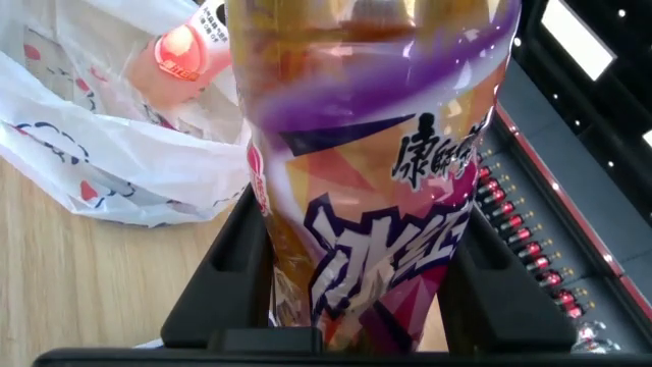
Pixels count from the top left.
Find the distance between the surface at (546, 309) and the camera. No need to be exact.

7 cm.

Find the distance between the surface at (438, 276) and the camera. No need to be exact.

9 cm.

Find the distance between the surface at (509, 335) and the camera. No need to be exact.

6 cm.

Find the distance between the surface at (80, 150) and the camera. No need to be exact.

19 cm.

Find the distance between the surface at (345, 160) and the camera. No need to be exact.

6 cm.

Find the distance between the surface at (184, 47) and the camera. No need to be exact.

30 cm.

